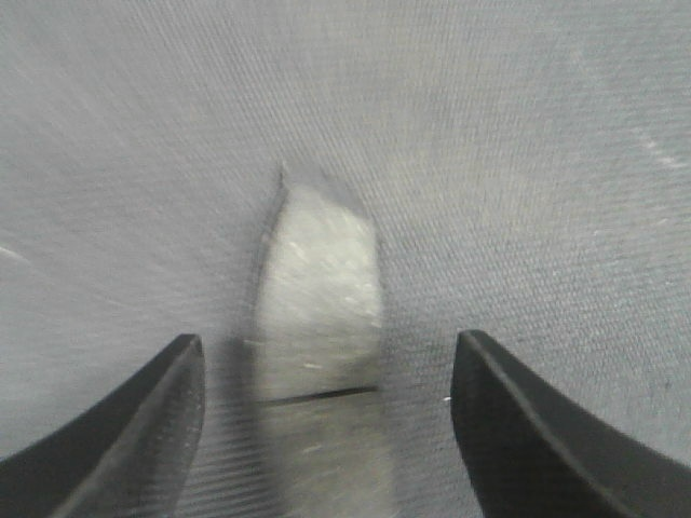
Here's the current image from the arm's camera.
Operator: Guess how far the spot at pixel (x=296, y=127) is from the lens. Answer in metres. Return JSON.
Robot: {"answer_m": 0.164}
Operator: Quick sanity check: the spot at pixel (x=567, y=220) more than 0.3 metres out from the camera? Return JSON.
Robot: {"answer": false}
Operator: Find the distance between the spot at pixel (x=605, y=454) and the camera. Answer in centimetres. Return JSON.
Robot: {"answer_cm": 7.9}
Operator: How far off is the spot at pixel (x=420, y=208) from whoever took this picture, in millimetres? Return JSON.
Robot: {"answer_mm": 169}
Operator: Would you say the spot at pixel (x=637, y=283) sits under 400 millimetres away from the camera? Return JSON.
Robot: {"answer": true}
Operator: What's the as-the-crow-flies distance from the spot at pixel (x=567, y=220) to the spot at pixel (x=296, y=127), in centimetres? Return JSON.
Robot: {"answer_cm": 9.3}
